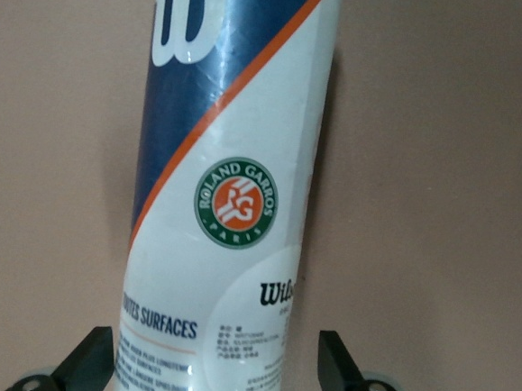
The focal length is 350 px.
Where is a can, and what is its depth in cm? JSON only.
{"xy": [238, 75], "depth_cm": 10.4}
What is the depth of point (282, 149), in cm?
11.1
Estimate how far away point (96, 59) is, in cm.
18.9
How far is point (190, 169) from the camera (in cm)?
10.9
